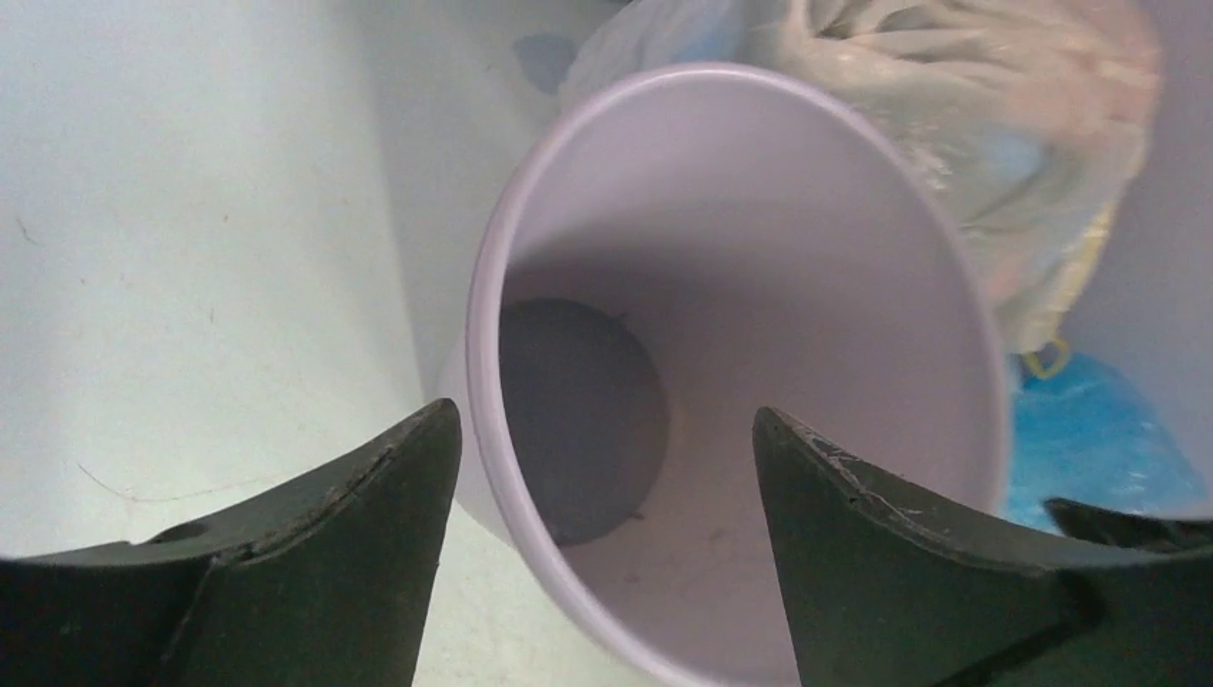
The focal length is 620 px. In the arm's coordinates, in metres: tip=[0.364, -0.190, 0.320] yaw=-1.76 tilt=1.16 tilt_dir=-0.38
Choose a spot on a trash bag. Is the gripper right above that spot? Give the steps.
Trash bag: pixel (1004, 86)
Going straight down, the gripper lands at: (423, 470)
Error right in the picture ≈ 0.280 m
Error up in the picture ≈ 0.216 m
Picture right, in the arm's axes = (cos(yaw), sin(yaw)) = (cos(-1.76), sin(-1.76)) = (-0.188, -0.982)
Picture up, in the arm's axes = (-sin(yaw), cos(yaw)) = (0.982, -0.188)
Move = error right × picture right + error up × picture up = 0.280 × (-0.188, -0.982) + 0.216 × (0.982, -0.188) = (0.159, -0.316) m
Goal = tip + move = (0.364, -0.190) + (0.159, -0.316) = (0.523, -0.506) m
Length of the move = √(0.159² + (-0.316)²) = 0.354 m
Lined up (within 0.02 m)? 0.354 ≥ 0.02, so no
